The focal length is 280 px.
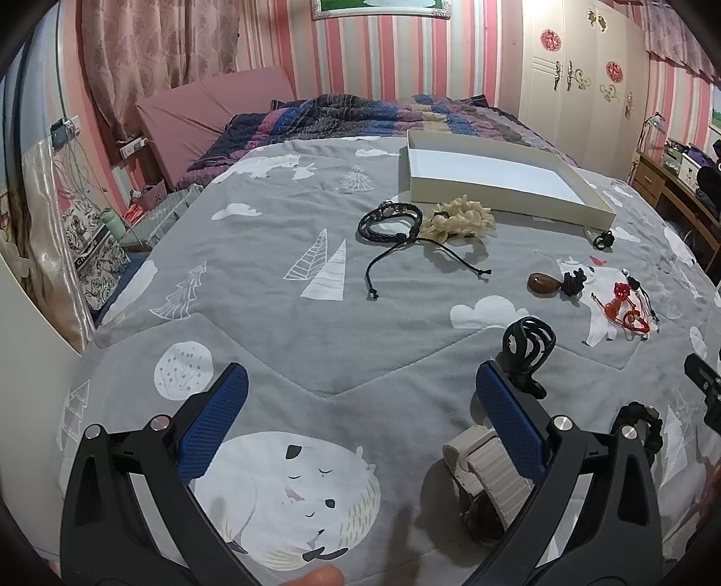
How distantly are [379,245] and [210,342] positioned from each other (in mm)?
181

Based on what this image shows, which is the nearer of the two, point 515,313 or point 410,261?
point 515,313

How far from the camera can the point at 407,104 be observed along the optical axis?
1.86m

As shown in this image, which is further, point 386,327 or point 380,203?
point 380,203

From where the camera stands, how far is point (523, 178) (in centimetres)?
39.6

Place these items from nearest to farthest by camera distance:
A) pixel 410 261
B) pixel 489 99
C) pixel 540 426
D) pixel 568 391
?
pixel 540 426
pixel 568 391
pixel 410 261
pixel 489 99

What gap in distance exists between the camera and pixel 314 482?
0.13 meters

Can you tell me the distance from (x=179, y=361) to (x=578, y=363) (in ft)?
1.06

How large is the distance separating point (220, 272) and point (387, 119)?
5.337 feet

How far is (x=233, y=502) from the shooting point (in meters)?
0.12

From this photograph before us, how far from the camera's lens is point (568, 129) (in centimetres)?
169.0

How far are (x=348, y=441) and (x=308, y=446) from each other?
0.02 m

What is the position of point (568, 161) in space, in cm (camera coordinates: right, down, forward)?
(106.8, -64.7, 101.9)

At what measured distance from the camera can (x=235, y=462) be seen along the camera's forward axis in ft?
0.45

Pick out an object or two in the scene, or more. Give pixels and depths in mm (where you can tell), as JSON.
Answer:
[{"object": "small black knotted cord", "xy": [603, 239]}, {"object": "brown stone pendant", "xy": [544, 283], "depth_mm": 218}, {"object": "shallow white box", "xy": [505, 189], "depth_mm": 294}, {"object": "cream scrunchie", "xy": [460, 220], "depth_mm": 242}, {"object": "beige watch band", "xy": [487, 469]}, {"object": "black braided bracelet", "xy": [390, 222]}]

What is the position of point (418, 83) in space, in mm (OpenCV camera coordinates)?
(591, -2062, 2209)

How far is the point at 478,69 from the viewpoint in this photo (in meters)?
1.96

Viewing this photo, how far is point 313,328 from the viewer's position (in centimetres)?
20.8
